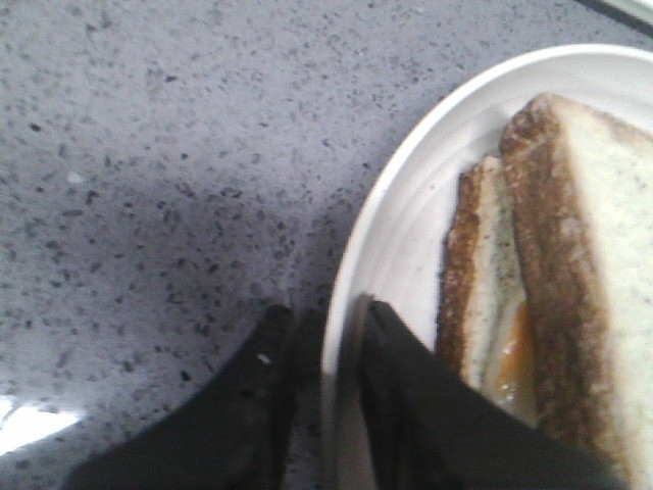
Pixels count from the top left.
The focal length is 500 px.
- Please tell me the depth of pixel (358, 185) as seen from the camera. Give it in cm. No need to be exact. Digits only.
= 14
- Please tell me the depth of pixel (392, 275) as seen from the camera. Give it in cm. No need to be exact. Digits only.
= 13
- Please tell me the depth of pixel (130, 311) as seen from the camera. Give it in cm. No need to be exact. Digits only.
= 12
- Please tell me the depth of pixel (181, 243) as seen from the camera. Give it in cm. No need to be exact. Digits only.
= 12
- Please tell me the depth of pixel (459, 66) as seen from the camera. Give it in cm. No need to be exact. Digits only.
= 16
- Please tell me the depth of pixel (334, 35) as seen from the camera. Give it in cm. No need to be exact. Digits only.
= 15
